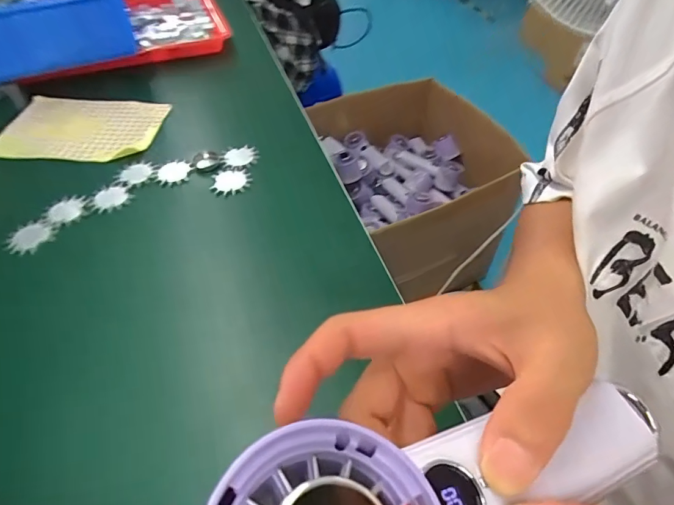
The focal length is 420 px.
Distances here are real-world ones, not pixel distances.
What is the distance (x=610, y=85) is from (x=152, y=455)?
0.556 meters

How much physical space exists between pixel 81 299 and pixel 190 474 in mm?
238

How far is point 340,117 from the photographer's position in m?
1.142

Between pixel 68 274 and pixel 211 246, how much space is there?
0.141 m

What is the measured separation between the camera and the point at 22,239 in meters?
0.401

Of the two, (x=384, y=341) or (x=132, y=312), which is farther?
(x=132, y=312)

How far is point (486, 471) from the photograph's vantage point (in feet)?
0.439

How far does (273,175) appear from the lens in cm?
47.2

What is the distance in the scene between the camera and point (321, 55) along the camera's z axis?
109.0cm

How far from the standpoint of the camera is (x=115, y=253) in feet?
1.406

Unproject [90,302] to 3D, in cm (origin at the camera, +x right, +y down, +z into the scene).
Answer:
(-25.8, 5.2, 44.0)

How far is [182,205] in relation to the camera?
1.453 ft

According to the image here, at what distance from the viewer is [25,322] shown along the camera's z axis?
432 millimetres

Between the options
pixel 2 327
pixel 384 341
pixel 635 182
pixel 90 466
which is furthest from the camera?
pixel 90 466

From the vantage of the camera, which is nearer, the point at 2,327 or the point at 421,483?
the point at 421,483

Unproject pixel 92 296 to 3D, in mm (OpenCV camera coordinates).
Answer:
(-254, 46, 437)

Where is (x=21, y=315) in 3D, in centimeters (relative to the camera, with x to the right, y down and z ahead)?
(-32.0, 6.4, 42.9)

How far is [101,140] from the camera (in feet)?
1.662

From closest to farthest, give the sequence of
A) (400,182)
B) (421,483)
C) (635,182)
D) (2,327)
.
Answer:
(421,483) < (635,182) < (2,327) < (400,182)

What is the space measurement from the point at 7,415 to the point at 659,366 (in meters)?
0.578

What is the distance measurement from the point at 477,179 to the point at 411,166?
0.312 meters

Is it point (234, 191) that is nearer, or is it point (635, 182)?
point (635, 182)

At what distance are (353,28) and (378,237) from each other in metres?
0.613
